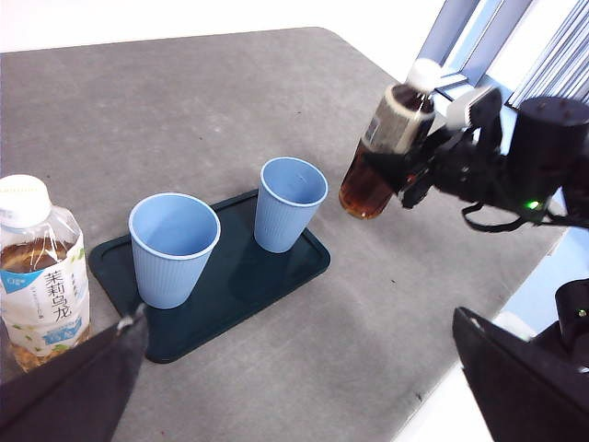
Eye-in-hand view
- right of the claw: the held bottle located at (386, 147)? Write 1 for yes and 0 for no.
= 1
- How much approach distance remains between the fingertips and the held bottle located at (386, 147) in centimetres? Just the number.
= 41.5
